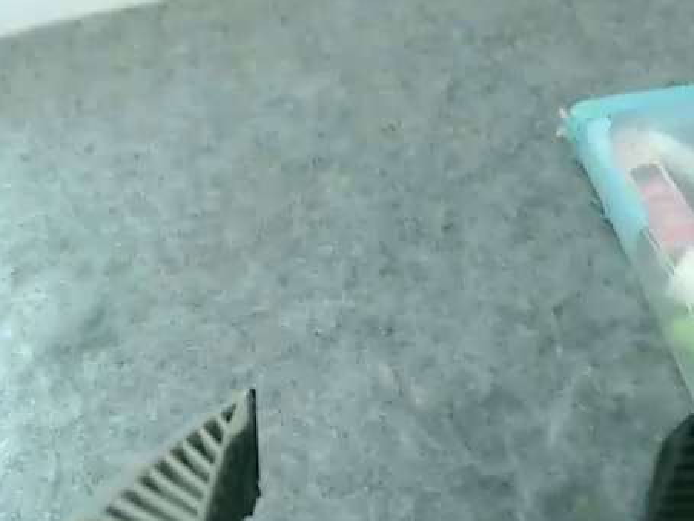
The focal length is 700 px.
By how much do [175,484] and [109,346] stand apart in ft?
0.49

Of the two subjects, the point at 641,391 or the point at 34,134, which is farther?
the point at 34,134

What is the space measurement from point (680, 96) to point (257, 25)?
181 millimetres

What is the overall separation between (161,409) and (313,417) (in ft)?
0.16

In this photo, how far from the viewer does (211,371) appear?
0.740 ft

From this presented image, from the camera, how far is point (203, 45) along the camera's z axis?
321 millimetres

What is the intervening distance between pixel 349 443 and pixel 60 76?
0.730 feet

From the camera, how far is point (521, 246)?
9.69 inches

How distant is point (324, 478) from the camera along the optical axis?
205 millimetres

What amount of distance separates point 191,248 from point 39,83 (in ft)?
0.42

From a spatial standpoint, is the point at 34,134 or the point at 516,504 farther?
the point at 34,134

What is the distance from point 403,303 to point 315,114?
0.10 metres

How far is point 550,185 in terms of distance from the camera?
0.26 m

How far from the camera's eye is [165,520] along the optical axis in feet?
0.29

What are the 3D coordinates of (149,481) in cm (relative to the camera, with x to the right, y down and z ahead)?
(-2.8, 3.1, 9.7)

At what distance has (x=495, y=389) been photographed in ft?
0.72

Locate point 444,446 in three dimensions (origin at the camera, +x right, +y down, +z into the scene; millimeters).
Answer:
(29, 56, 210)

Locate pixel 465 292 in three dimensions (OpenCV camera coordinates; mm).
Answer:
(40, 11, 237)

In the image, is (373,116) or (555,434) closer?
(555,434)

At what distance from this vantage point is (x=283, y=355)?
0.23 meters

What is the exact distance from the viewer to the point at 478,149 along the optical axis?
27.5 centimetres
